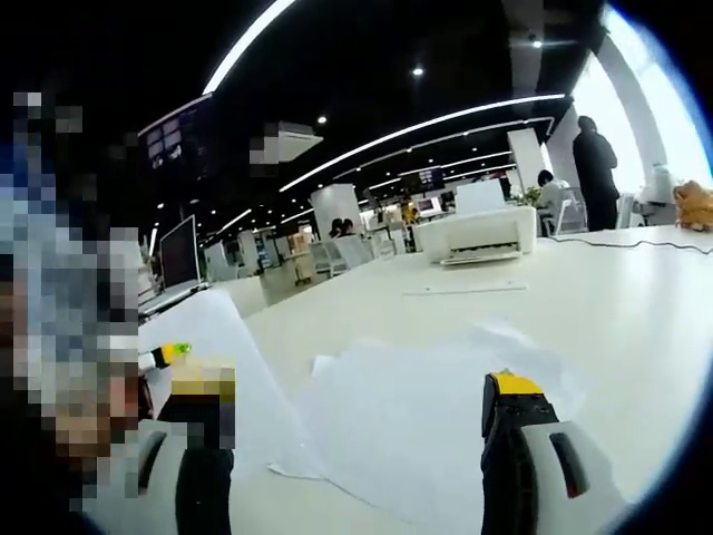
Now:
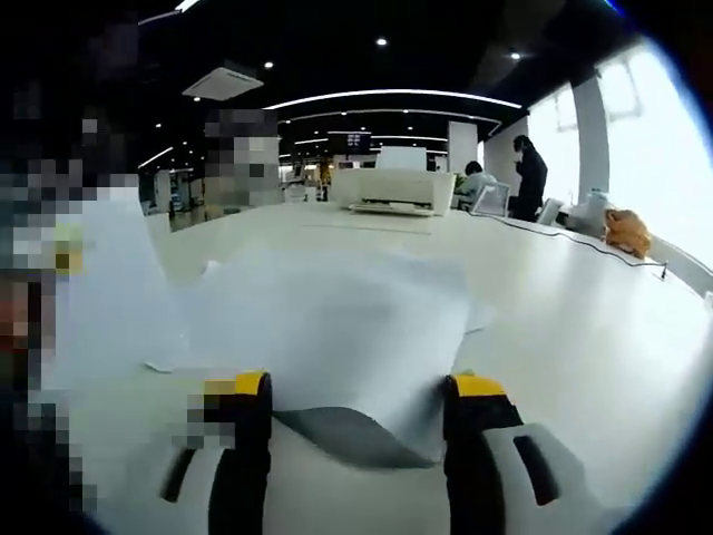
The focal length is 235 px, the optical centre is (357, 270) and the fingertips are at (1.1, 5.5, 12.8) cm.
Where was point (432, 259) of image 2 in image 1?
[527, 328]
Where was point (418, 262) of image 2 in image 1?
[513, 336]
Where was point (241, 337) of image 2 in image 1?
[356, 445]
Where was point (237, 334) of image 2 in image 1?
[352, 443]
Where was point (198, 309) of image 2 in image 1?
[313, 414]
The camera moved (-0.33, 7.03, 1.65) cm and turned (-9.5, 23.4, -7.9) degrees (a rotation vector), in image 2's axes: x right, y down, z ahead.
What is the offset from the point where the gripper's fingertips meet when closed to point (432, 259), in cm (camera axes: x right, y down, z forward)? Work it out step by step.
In image 1: (527, 328)
Lens distortion: too large to triangulate
Estimated depth ≈ 31.8 cm
Right of the camera ≈ 10.6 cm
Down from the camera ≈ -1.6 cm
Offset = (right, down, depth) − fingertips = (10.6, -1.6, 31.8) − (1.1, 5.5, 12.8) = (9.5, -7.1, 19.0) cm
Between the fingers? no
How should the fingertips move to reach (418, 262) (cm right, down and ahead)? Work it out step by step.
In image 1: (513, 336)
Lens distortion: too large to triangulate
Estimated depth ≈ 30.6 cm
Right of the camera ≈ 8.1 cm
Down from the camera ≈ -1.1 cm
Offset = (right, down, depth) − fingertips = (8.1, -1.1, 30.6) − (1.1, 5.5, 12.8) = (7.0, -6.6, 17.8) cm
Between the fingers? no
